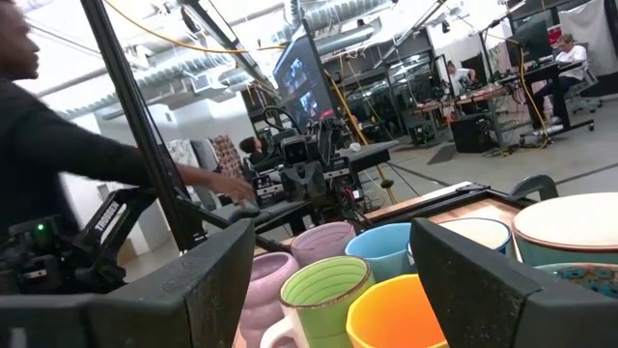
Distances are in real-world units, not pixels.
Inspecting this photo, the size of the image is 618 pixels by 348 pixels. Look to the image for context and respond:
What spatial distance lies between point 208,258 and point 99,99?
5.233 metres

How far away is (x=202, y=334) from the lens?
6.4 cm

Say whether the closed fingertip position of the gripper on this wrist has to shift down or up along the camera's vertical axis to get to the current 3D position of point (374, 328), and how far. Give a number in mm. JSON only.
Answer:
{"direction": "down", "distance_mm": 103}

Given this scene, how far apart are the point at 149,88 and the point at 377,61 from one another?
12.208ft

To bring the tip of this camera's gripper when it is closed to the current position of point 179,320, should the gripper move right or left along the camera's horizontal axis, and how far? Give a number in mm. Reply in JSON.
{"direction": "left", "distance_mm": 33}

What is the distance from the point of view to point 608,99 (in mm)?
4909

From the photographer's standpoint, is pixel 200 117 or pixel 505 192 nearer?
pixel 505 192

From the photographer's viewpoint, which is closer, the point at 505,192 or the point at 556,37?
the point at 505,192

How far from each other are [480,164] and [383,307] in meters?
4.406

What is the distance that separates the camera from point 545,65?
4.134 m

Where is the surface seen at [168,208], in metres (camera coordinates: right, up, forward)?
(-0.336, -0.077, 0.761)

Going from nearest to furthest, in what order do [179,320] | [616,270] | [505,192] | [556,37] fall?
[179,320], [616,270], [505,192], [556,37]

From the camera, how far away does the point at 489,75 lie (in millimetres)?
4634

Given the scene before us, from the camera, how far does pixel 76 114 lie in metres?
4.282

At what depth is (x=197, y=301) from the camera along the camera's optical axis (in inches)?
2.43

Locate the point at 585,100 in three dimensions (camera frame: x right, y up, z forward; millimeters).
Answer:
(4080, 1117, 4535)

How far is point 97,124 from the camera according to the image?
4411mm

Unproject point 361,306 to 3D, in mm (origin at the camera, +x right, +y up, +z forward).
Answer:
(44, -104, 250)

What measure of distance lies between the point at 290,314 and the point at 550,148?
4.708 meters

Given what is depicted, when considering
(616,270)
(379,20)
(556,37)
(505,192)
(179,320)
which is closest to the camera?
(179,320)

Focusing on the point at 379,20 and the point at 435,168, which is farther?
the point at 379,20

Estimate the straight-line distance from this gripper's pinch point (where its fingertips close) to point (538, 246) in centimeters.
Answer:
17.6

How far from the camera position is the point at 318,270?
327mm

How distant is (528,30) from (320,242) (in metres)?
5.205

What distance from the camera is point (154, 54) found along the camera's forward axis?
14.606 ft

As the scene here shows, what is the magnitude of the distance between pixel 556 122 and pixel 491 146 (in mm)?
822

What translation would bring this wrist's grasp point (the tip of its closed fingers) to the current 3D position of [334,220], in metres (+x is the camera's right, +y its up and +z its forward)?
(0.057, -0.088, 0.646)
